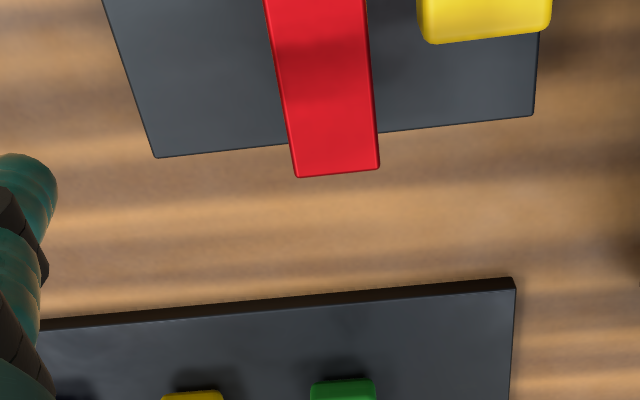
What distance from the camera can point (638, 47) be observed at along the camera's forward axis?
272 millimetres

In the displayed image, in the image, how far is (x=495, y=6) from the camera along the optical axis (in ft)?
0.55

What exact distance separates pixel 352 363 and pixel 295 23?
0.26m

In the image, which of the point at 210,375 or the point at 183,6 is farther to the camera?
the point at 210,375

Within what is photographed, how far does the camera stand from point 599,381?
1.322 feet

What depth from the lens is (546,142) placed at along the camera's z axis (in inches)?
11.81

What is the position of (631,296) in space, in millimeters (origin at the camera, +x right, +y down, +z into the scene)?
(191, 59, 359)

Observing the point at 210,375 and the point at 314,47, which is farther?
the point at 210,375

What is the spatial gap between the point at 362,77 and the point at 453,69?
0.06 meters

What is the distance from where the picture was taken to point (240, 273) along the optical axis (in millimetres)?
352

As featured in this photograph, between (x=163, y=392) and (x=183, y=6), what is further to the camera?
(x=163, y=392)

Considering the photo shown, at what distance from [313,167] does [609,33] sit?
0.540ft

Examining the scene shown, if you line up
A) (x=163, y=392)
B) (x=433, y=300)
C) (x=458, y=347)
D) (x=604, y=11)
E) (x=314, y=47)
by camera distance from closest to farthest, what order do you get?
(x=314, y=47)
(x=604, y=11)
(x=433, y=300)
(x=458, y=347)
(x=163, y=392)

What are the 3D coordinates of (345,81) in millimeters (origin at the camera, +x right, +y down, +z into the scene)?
(8, -37, 182)

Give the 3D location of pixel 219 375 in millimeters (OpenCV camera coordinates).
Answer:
(-66, 116, 386)

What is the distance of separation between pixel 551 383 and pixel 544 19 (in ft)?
1.02

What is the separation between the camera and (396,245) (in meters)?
0.34

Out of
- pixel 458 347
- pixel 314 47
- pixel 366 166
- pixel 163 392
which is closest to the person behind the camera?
pixel 314 47

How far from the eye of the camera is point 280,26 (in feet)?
0.57

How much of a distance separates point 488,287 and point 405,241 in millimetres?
57

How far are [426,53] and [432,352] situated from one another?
215mm

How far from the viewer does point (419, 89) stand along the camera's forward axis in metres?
0.23

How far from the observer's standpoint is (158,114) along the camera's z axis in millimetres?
238
